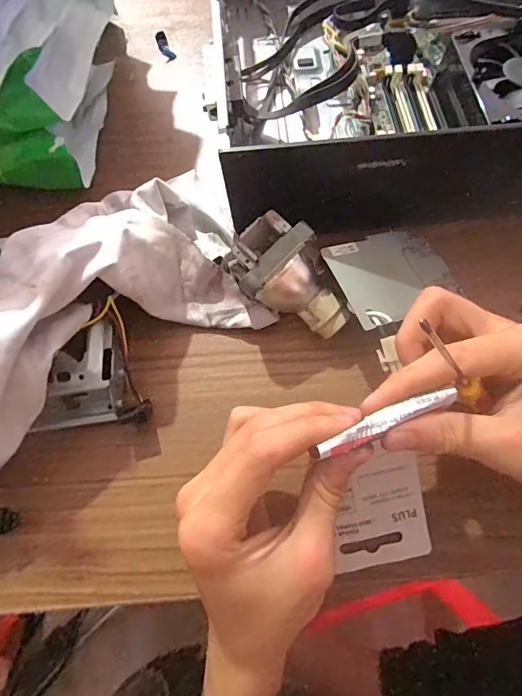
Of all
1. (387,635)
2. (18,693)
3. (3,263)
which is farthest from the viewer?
(18,693)

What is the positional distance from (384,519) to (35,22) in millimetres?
416

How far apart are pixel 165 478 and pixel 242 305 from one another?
123 millimetres

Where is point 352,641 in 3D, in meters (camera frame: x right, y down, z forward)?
(0.099, 0.300, 0.520)

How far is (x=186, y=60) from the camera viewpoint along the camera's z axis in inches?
16.60

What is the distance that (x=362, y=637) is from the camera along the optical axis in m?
0.52

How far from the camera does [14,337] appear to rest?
249 millimetres

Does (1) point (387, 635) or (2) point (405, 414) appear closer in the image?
(2) point (405, 414)

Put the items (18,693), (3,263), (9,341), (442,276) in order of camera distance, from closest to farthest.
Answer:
(9,341) → (3,263) → (442,276) → (18,693)

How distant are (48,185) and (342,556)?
1.103 feet

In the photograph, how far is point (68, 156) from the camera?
331 millimetres

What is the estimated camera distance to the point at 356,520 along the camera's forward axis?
277mm

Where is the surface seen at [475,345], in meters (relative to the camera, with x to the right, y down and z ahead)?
(0.103, -0.003, 0.209)

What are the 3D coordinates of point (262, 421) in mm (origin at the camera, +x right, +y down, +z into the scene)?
(1, 32, 219)

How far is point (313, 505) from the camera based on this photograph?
0.22 m

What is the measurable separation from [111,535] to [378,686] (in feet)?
1.17

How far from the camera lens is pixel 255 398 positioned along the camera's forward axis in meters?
0.31

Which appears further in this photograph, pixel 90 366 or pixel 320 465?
pixel 90 366

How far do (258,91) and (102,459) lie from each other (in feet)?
1.13

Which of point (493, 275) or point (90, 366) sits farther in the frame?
point (493, 275)

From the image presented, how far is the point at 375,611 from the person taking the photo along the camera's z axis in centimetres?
53.6

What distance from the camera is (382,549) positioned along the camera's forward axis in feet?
0.92

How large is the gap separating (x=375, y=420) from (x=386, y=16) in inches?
16.90
